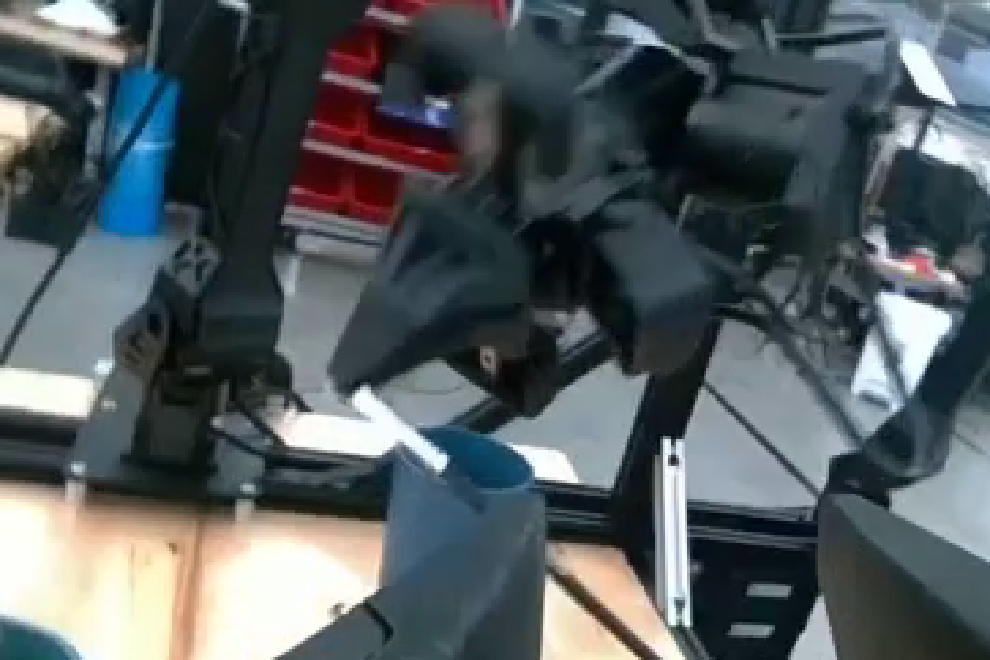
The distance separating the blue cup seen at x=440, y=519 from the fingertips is 42.3 cm.
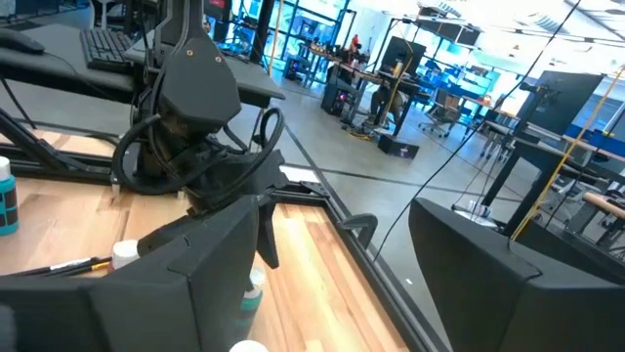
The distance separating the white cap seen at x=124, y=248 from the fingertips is 29.0 cm.
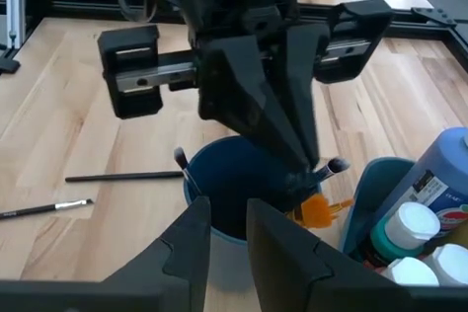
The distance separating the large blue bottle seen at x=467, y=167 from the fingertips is 17.6 cm.
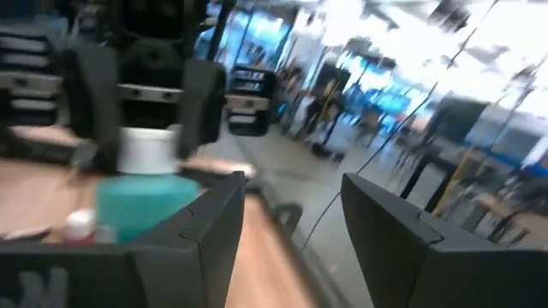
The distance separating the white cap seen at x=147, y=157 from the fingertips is 7.7 cm.
